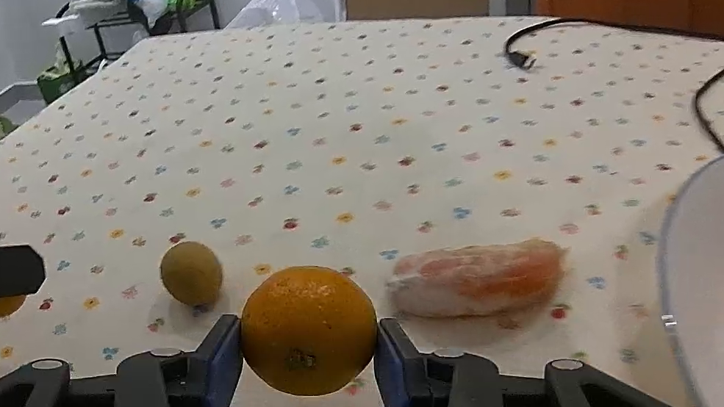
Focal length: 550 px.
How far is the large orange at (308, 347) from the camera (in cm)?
13.6
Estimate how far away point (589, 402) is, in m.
0.074
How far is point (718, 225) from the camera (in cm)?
17.8
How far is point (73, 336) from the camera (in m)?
0.223
